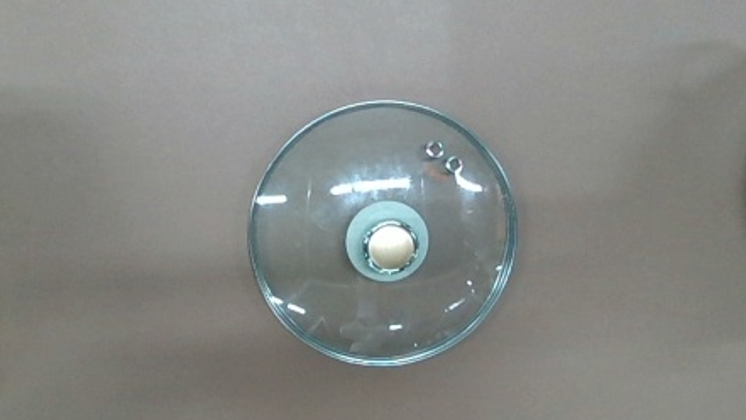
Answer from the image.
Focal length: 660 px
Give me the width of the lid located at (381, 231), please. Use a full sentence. For the lid located at (381, 231), the width is 237 millimetres.
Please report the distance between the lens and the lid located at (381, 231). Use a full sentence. The z-distance from the camera to the lid located at (381, 231) is 538 millimetres.
